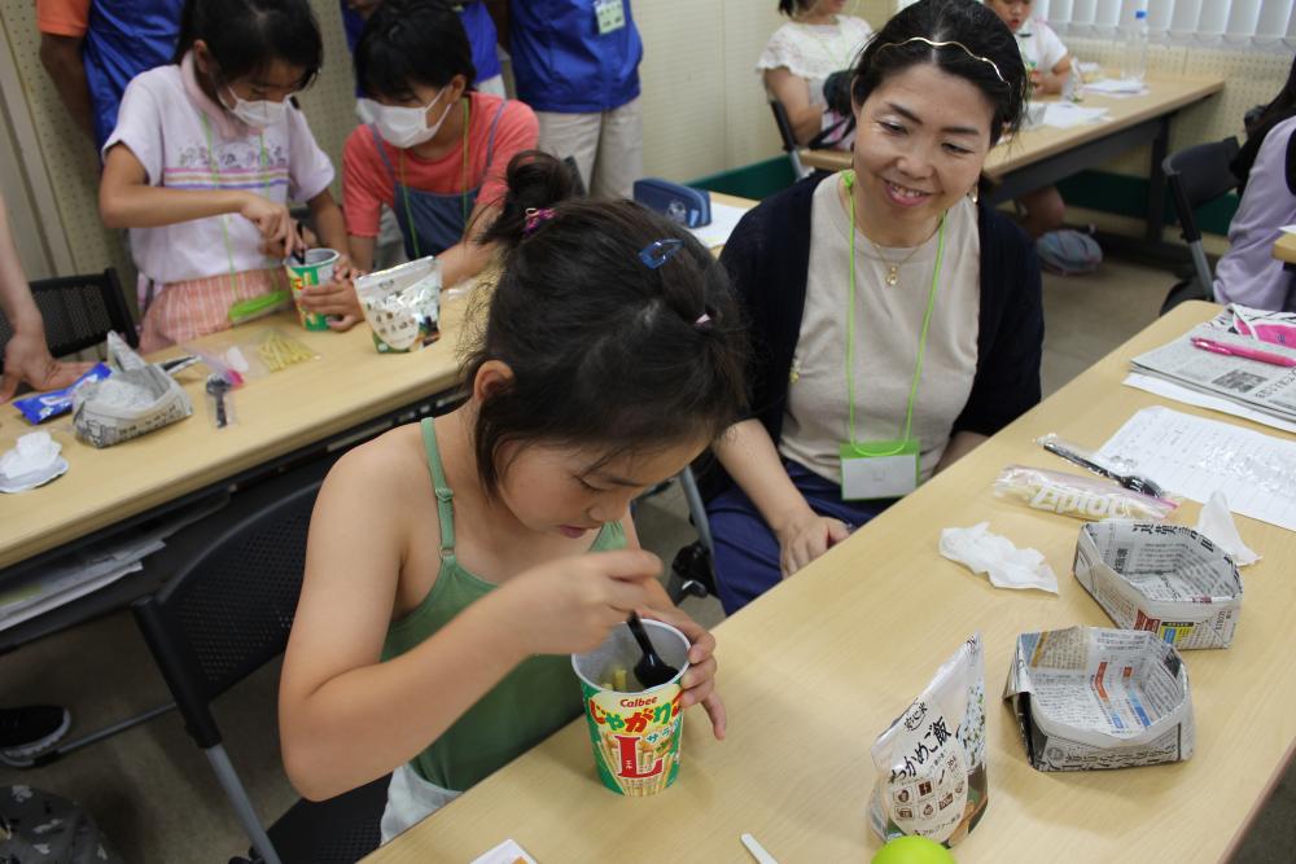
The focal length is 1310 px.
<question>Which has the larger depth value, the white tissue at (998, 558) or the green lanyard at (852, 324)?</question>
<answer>Probably the green lanyard.</answer>
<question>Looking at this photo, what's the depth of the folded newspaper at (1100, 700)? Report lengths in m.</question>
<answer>Maybe 1.149 meters.</answer>
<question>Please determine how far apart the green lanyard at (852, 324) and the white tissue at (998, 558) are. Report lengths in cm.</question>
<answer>Straight line: 45.5 centimeters.</answer>
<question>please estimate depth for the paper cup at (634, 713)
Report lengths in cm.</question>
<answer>101.9 centimeters or so.</answer>
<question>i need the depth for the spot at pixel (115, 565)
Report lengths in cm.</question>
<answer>The depth is 173.0 centimeters.</answer>
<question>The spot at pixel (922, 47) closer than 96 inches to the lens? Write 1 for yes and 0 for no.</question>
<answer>1</answer>
